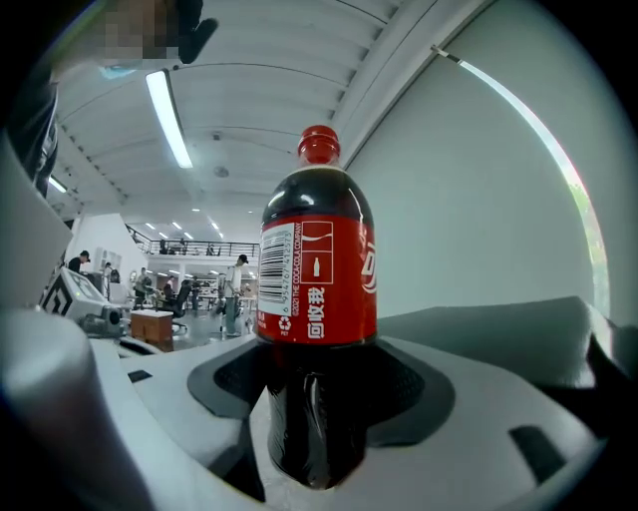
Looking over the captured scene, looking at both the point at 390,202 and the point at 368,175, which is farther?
the point at 368,175

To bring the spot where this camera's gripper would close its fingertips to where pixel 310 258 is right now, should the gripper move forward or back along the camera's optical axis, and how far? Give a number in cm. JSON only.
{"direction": "back", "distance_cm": 3.0}

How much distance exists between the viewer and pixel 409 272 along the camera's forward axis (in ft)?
3.04

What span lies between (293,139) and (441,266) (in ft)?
6.97

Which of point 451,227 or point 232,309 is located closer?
point 451,227

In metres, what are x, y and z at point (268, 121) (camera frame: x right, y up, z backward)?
(-0.593, 1.575, -1.365)

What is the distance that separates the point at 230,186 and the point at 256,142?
1.11 meters

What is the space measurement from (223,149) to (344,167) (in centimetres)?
166.3

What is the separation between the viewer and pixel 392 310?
3.409 ft

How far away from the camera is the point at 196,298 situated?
11.118ft

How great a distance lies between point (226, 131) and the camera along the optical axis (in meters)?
1.35

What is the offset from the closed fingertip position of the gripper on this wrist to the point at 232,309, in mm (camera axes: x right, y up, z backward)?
(-1679, -997, -2502)

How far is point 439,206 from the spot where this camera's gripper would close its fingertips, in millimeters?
997

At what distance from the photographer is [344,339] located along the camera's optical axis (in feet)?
0.24

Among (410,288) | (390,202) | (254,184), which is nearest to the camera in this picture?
(410,288)

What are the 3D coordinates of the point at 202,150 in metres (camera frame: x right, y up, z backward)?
(-1.591, 1.444, -1.497)

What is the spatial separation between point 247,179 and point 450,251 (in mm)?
2833

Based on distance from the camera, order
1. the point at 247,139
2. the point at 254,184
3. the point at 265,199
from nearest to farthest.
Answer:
1. the point at 247,139
2. the point at 254,184
3. the point at 265,199

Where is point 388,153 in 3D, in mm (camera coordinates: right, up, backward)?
(597, 892, -1095)

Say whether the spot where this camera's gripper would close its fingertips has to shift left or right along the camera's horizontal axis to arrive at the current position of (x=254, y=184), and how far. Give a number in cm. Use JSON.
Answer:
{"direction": "left", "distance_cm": 115.1}

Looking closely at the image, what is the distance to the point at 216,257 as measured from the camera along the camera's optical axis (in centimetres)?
361.8

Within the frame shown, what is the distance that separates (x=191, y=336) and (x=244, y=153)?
326.2 cm

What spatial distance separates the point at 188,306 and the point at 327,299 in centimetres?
501.8

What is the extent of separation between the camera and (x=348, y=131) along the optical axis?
1374 millimetres

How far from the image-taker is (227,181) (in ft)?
7.29

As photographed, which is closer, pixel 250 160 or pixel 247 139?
pixel 247 139

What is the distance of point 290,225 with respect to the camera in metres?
0.08
